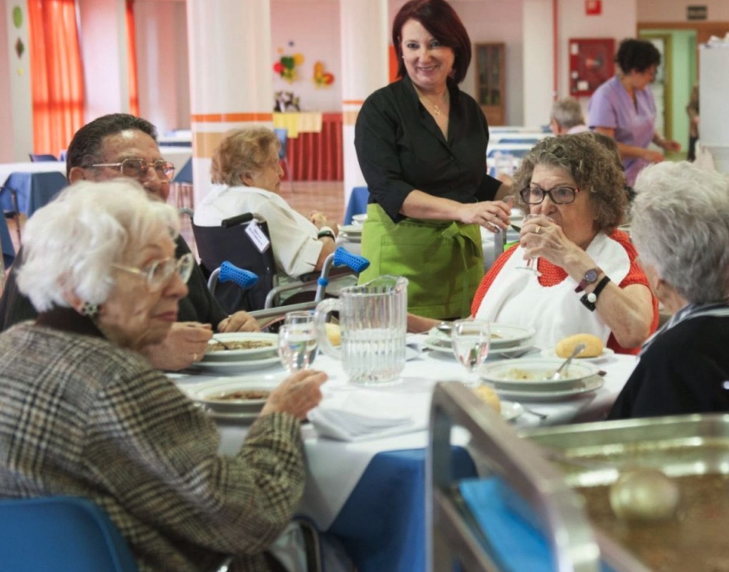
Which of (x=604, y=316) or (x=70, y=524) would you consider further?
(x=604, y=316)

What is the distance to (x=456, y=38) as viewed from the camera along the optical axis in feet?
11.6

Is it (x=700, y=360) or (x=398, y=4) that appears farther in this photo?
(x=398, y=4)

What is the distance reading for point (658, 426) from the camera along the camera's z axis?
1.26 meters

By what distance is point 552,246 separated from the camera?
8.21 feet

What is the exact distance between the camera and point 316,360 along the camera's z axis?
239cm

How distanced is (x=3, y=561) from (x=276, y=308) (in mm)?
1462

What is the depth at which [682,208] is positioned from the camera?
1.93 meters

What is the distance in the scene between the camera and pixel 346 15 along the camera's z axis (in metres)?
11.4

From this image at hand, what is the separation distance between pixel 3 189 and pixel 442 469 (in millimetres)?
8943

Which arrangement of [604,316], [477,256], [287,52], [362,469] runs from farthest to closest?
[287,52]
[477,256]
[604,316]
[362,469]

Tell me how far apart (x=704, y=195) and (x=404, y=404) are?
672mm

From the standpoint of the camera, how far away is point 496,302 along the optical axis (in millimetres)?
2784

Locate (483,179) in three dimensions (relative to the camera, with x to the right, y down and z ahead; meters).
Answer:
(0.43, -0.39, 3.83)

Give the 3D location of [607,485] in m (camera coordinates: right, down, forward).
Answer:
(0.27, 0.22, 1.17)

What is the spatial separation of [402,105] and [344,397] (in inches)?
70.0

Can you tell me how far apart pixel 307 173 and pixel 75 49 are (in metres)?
4.33

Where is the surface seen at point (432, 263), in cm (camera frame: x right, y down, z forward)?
(24, -8, 362)

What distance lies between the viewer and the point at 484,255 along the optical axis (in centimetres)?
459

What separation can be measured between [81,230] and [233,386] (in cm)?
55

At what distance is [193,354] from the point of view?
2211mm

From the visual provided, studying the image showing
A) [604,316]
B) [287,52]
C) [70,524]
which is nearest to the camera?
[70,524]

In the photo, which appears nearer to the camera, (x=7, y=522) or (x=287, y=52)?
(x=7, y=522)
